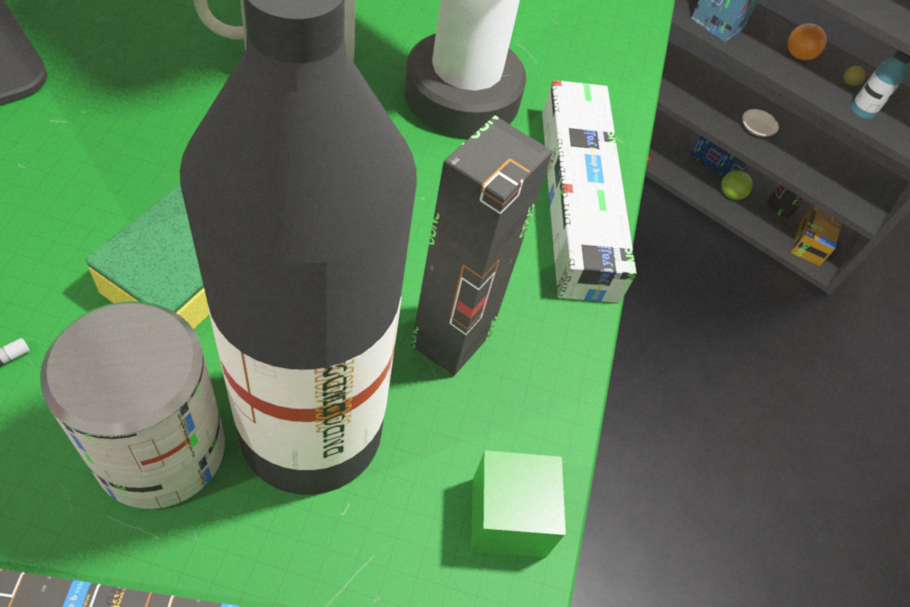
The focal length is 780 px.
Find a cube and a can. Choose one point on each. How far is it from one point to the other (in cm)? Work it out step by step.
Cube: at (517, 505), depth ≈ 43.1 cm
Can: at (136, 402), depth ≈ 36.5 cm
Offset in the image plane ≈ 19.5 cm
Depth offset = 43.1 - 36.5 = 6.6 cm
Straight-line distance = √(offset in the image plane² + depth offset²) = √(19.5² + 6.6²) = 20.6 cm
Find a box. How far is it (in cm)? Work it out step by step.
Position in the image: (586, 195)
Edges: (549, 194), (622, 188)
Span in pixels = √((622 - 549)² + (194 - 188)²) = 73 px
Physical span ≈ 5.5 cm
Depth = focal length · physical span / span in pixels = 780 · 5.5 / 73 = 58.8 cm
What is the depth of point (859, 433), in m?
1.532
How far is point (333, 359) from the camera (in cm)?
33.4
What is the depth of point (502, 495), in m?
0.432
